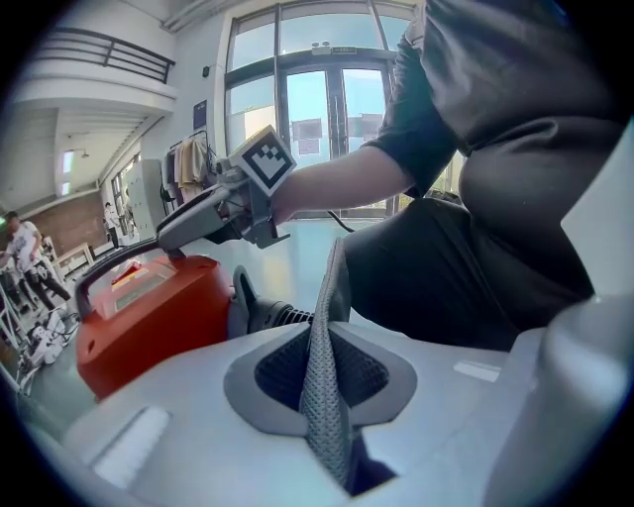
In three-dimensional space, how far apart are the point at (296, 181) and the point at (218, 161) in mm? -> 124 millimetres.
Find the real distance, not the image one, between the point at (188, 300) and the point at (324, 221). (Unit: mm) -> 2089 millimetres.
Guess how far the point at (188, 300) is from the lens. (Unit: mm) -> 101 millimetres.
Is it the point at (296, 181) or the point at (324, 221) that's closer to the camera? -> The point at (296, 181).
